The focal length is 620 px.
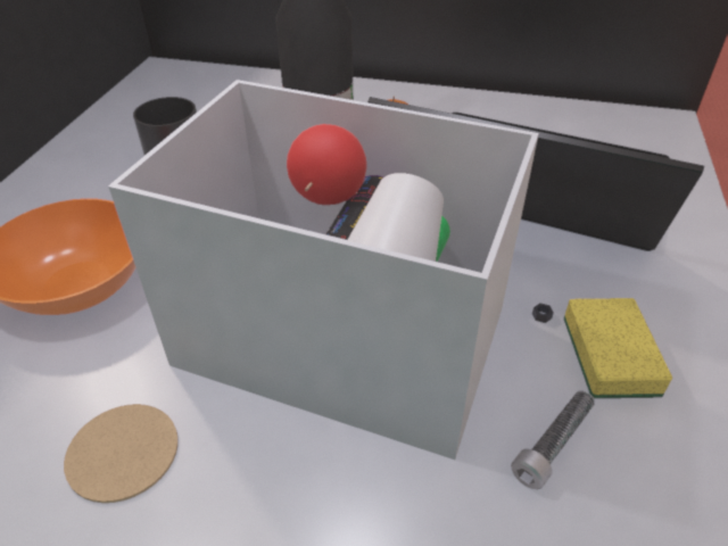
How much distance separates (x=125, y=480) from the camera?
53.3cm

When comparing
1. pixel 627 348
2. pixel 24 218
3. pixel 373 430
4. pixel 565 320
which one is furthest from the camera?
pixel 24 218

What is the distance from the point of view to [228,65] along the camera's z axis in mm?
1164

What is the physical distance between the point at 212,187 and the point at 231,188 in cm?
3.8

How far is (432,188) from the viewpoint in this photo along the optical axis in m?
0.486

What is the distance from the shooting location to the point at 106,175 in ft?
2.919

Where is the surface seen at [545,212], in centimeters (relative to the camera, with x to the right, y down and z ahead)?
(22.4, -7.5, 76.3)

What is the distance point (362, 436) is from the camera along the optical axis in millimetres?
569

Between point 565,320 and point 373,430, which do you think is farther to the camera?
point 565,320

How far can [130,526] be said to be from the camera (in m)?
0.507

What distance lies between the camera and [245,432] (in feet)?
1.877

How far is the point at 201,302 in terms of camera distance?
0.537m

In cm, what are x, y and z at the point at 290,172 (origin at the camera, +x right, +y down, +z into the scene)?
(-6.5, -8.9, 54.8)

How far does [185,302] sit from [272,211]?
7.91 inches

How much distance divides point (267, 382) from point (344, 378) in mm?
90

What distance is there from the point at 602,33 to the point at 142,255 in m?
0.833

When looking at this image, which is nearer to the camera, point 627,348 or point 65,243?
point 627,348

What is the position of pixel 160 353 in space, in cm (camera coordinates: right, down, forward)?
(-21.1, 8.3, 64.4)

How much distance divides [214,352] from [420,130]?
0.283 metres

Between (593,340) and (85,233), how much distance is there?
595 millimetres

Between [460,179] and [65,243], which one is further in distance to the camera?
[65,243]

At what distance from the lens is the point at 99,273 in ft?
2.392

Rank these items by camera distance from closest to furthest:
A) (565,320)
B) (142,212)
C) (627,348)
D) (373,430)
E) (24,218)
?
(142,212) < (373,430) < (627,348) < (565,320) < (24,218)
